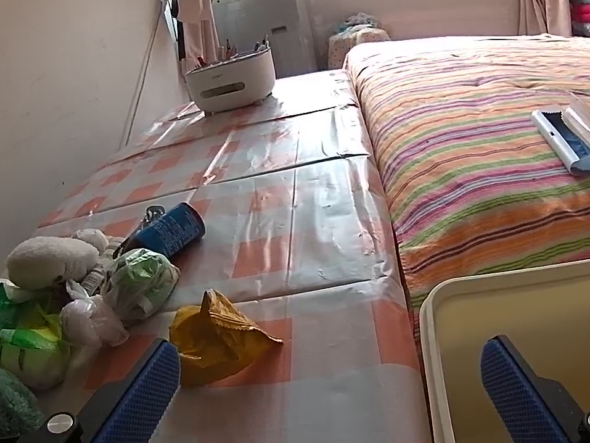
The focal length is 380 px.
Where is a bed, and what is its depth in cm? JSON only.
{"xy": [502, 194], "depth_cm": 34.1}
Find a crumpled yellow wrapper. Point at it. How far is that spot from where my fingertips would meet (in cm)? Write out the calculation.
Where the fingertips would meet: at (332, 344), depth ≈ 12.9 cm
Crumpled yellow wrapper: at (219, 339), depth ≈ 21.4 cm
Ahead = object depth - fingertip depth = 21.4 - 12.9 = 8.5 cm
Right of the fingertips ≈ -6.6 cm
Down from the fingertips ≈ 2.3 cm
Distance = sqrt(ahead^2 + right^2 + down^2) = sqrt(8.5^2 + (-6.6)^2 + 2.3^2) = 11.0 cm
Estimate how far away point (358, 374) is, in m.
0.219
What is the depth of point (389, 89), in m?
0.775
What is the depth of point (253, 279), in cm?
31.6
